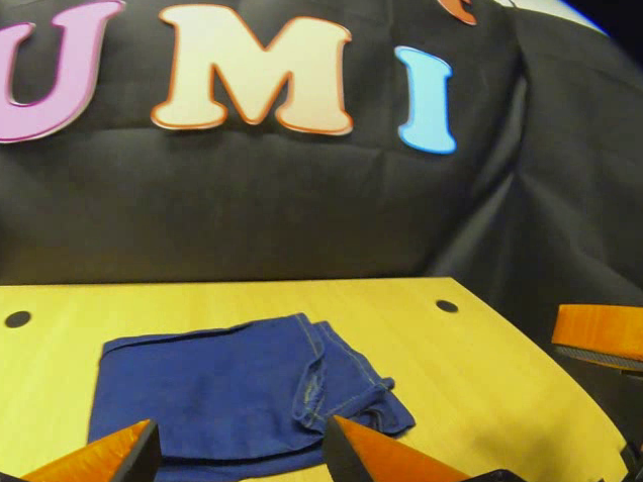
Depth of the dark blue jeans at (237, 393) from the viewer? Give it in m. 0.305 m
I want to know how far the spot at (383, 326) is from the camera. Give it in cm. 52.7 cm
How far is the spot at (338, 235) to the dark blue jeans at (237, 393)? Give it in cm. 41.5 cm
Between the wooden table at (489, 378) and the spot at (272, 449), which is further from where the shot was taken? the wooden table at (489, 378)
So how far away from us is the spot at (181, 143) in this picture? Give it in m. 0.473 m
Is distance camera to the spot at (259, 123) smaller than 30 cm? no
